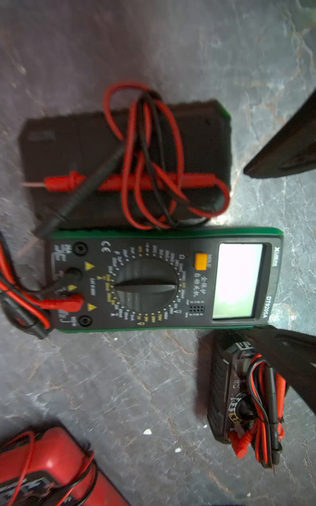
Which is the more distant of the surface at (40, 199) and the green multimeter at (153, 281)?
green multimeter at (153, 281)
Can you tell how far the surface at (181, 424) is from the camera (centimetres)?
20.4
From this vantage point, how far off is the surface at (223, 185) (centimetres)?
10.1
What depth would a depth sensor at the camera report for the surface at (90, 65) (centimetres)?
12.1
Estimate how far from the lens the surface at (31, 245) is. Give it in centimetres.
14.3
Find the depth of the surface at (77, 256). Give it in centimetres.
12.3
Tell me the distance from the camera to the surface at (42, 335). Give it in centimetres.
14.1
